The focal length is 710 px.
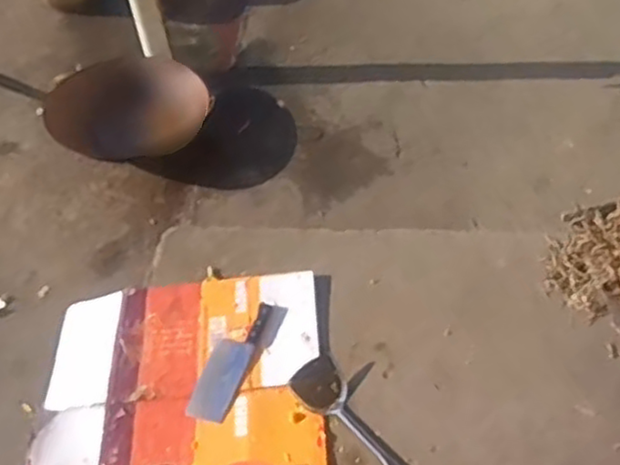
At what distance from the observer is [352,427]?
4.769 feet

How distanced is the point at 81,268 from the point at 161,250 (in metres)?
0.226

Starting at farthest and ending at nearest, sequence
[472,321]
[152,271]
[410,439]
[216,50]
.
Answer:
[216,50]
[152,271]
[472,321]
[410,439]

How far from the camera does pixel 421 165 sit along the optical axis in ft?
6.571

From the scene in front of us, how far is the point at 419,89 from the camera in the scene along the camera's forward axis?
2.288m

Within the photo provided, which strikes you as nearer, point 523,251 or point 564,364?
point 564,364

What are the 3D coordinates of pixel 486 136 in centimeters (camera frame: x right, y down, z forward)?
(56.3, -30.6, 221.1)

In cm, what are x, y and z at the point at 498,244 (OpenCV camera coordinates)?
(48.1, 3.0, 177.1)

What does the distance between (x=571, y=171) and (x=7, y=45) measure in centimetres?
191.2

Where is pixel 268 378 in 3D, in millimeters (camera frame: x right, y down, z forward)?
(-84, 307, 1525)

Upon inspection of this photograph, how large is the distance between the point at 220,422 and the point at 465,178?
97.7 centimetres

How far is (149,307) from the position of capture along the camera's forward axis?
166.8cm

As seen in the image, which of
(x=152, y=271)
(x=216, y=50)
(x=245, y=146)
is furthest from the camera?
(x=216, y=50)

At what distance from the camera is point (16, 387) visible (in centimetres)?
169.3

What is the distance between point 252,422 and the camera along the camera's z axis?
1.458 m

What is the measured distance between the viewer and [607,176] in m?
2.059

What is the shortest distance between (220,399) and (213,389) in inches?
1.19

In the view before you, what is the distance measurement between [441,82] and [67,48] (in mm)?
1380

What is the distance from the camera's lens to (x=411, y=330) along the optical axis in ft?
5.227

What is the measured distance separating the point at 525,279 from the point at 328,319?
19.42 inches

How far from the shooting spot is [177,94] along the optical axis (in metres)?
2.154

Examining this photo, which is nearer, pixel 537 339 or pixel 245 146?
pixel 537 339

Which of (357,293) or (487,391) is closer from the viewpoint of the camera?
(487,391)
